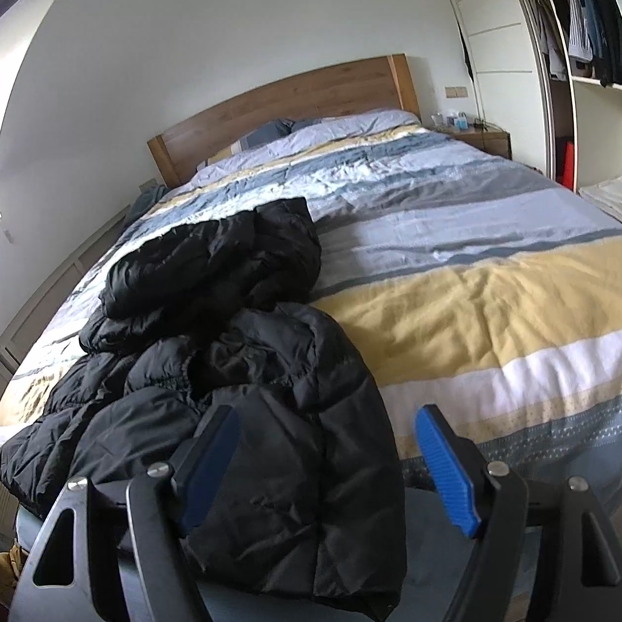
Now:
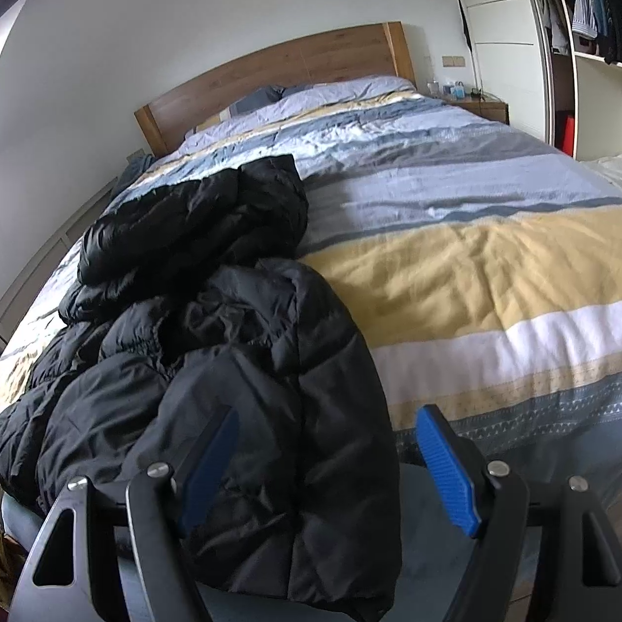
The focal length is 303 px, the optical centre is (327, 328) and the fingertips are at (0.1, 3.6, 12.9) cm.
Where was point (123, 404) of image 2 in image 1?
[157, 434]
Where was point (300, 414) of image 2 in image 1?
[321, 446]
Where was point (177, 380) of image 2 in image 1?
[208, 415]
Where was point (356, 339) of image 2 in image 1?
[368, 380]
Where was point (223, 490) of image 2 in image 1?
[259, 506]
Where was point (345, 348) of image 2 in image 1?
[358, 389]
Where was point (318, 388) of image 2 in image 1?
[336, 424]
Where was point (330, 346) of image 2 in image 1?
[345, 388]
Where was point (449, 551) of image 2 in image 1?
[450, 562]
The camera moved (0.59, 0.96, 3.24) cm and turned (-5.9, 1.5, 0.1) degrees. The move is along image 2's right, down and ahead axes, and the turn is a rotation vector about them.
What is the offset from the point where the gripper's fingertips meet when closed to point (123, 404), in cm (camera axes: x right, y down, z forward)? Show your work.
Match in image 1: (157, 434)
Lens distortion: too large to triangulate
Estimated depth ≈ 18.1 cm
Right of the camera ≈ -15.1 cm
Down from the camera ≈ 5.6 cm
From the fingertips = (right, down, depth) − fingertips = (-15.1, 5.6, 18.1) − (0.1, 3.6, 12.9) = (-15.2, 2.0, 5.2) cm
Between the fingers? no
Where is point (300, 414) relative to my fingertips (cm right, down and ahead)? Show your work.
Match in image 1: (321, 446)
Lens distortion: small
Without the rotation = (321, 446) rotated by (5.9, -1.5, -0.1) degrees = (314, 411)
Shift in x = 314 − 300 = 14 px
Pixels from centre = 314 − 327 = -13 px
Depth = (focal length × move right − pixels from centre × move ahead) ÷ shift = (303 × 0.59 − (-13) × 3.24) ÷ 14 = (178.77 − (-42.12)) ÷ 14 = 220.89 ÷ 14 = 15.8 cm
Right of the camera = (x − centre x) × depth ÷ focal length = (300 − 327) × 15.8 ÷ 303 = -1.4 cm
Down from the camera = (y − centre y) × depth ÷ focal length = (414 − 328) × 15.8 ÷ 303 = 4.5 cm
From the fingertips = (right, down, depth) − fingertips = (-1.4, 4.5, 15.8) − (0.1, 3.6, 12.9) = (-1.5, 0.9, 2.9) cm
Between the fingers? no
